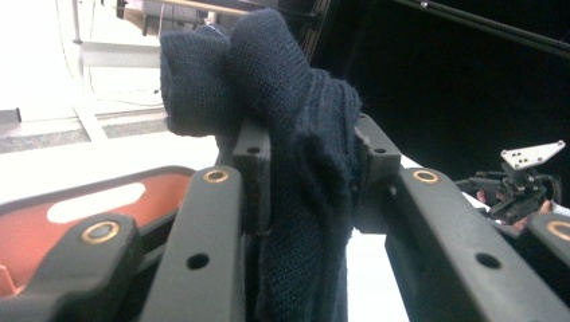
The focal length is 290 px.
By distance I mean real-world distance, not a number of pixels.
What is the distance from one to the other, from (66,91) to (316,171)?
86.81 inches

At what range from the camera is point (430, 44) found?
1324mm

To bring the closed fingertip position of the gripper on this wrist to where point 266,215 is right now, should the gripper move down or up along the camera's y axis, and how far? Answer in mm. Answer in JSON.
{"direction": "down", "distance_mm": 22}

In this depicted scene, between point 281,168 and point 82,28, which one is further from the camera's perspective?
point 82,28

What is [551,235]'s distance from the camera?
0.202ft

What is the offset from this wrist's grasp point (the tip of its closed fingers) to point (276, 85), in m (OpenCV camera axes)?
(-0.008, -0.020, -0.011)

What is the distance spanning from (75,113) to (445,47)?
1.95m

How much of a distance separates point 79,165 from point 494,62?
142.7 cm

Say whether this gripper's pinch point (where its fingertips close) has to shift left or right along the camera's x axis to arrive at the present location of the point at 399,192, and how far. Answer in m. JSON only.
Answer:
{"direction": "right", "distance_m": 0.027}

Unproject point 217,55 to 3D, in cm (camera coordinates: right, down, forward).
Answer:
(-2.4, -3.8, 10.4)

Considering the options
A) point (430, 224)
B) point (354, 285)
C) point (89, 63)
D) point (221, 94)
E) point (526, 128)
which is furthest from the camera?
point (89, 63)

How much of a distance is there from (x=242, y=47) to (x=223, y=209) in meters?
0.06

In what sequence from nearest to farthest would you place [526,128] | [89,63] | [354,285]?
[354,285] → [526,128] → [89,63]

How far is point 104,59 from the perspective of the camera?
1.69 m

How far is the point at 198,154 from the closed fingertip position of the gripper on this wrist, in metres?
0.47

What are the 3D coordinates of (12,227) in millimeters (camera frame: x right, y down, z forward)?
(-226, 55, 241)

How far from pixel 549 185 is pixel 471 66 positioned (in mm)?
949

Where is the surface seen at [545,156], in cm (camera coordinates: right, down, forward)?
(40.8, -0.8, 45.4)

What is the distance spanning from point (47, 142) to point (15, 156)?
126.6cm

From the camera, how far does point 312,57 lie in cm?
171.0

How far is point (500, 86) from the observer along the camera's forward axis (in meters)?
1.17

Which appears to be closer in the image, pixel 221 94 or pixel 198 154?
pixel 221 94

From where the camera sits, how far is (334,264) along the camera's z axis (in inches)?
3.78

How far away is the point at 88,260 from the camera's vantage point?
5.5 centimetres

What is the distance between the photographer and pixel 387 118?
1.54 metres

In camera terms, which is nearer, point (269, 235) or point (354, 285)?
point (269, 235)

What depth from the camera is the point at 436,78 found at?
4.383 ft
